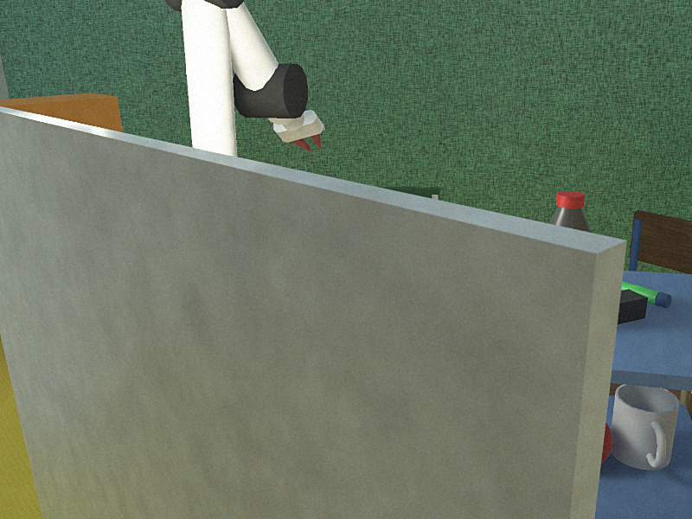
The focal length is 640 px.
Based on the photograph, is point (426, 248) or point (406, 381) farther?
point (406, 381)

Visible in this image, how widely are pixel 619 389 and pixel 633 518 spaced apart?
0.569ft

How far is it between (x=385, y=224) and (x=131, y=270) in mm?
331

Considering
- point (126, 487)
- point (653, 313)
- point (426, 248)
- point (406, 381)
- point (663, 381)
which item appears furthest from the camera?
point (653, 313)

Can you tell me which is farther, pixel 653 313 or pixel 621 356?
pixel 653 313

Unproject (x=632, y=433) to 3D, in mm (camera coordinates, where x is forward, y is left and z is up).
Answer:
(826, -370, -225)

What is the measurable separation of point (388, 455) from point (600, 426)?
116mm

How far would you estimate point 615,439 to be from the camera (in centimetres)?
85.3

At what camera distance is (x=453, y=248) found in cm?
25.6

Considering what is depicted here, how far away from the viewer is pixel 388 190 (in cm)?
30.4

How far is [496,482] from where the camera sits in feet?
0.883

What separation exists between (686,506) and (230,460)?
23.21 inches

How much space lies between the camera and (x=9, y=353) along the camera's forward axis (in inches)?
43.50

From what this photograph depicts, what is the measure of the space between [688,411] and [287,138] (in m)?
0.898

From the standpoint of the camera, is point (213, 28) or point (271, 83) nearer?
point (213, 28)

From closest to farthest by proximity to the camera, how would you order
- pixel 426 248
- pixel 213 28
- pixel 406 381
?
pixel 426 248
pixel 406 381
pixel 213 28

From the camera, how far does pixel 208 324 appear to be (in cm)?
45.1

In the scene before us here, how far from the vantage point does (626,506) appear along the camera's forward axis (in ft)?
2.525

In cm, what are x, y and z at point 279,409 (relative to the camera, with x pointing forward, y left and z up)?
(40.0, 4.1, -9.4)

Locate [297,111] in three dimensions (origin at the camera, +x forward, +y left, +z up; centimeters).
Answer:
(118.0, 9.0, 27.3)

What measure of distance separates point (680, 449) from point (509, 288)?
78.3 cm

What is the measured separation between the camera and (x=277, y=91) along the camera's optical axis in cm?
113.1

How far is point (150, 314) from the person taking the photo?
536 mm
